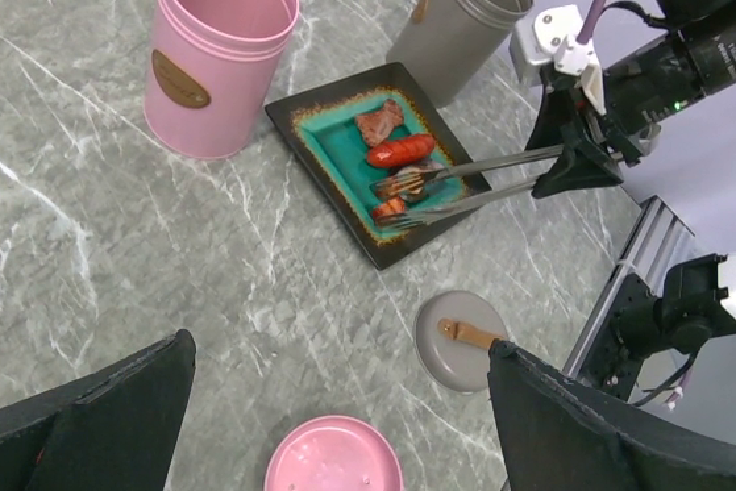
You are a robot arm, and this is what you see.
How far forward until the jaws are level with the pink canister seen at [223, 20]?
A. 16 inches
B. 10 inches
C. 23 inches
A. 16 inches
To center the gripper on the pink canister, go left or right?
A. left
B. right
A. left
